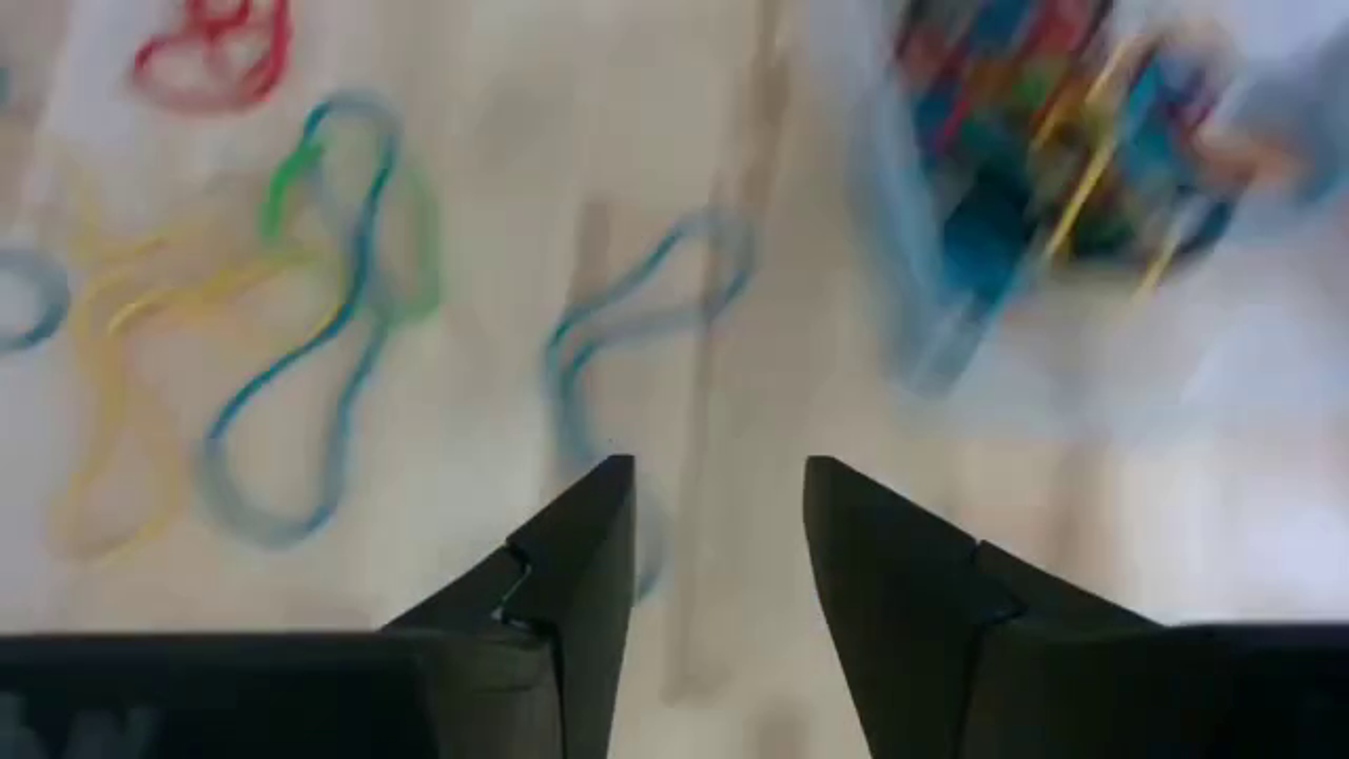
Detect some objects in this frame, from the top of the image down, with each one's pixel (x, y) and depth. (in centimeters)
1. yellow rubber band: [1099, 163], 20.2 cm
2. blue rubber band: [49, 281], 21.0 cm
3. green rubber band: [426, 296], 21.8 cm
4. clear plastic container: [1246, 332], 23.8 cm
5. yellow rubber band: [123, 403], 20.5 cm
6. blue rubber band: [580, 448], 21.3 cm
7. blue rubber band: [230, 507], 20.2 cm

